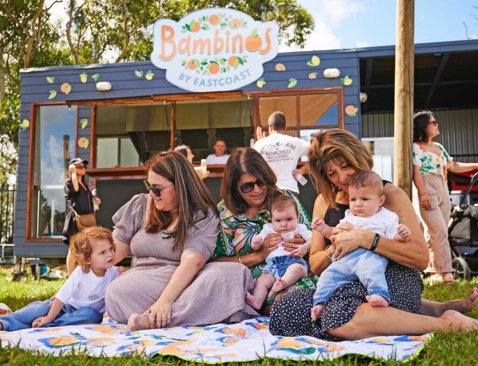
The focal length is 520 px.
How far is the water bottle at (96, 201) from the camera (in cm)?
812.5
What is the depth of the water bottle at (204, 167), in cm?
713.7
